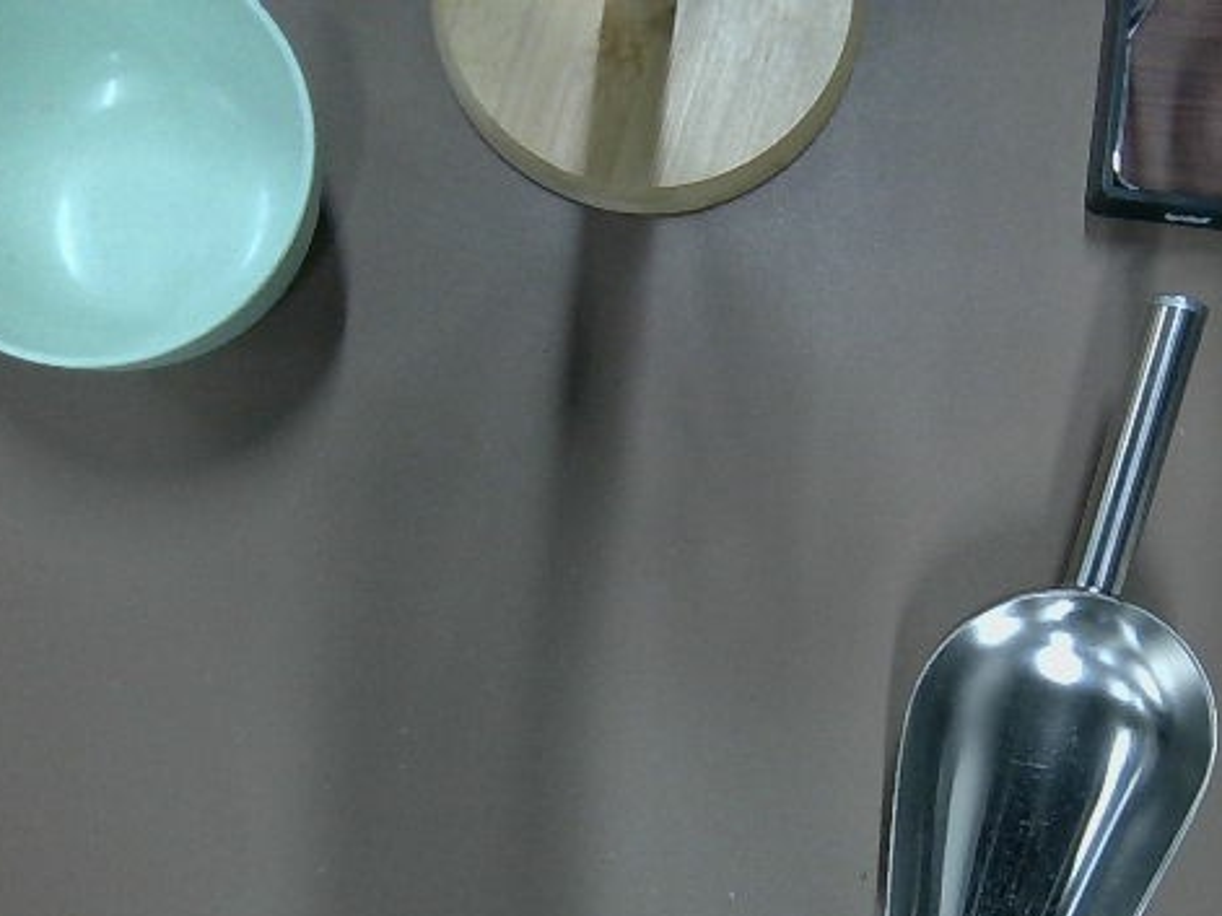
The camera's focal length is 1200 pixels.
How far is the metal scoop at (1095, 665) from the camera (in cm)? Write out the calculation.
Real span ~ 7.9 cm
Edge pixels: (987, 612), (1215, 725)
Span in pixels = sqrt((1215 - 987)**2 + (725 - 612)**2) = 254 px
Depth = focal length * real span / span in pixels = 1200 * 7.9 / 254 = 37.3 cm
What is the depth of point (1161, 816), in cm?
38.2
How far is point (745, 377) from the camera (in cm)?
41.8
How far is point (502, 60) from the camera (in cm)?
41.1
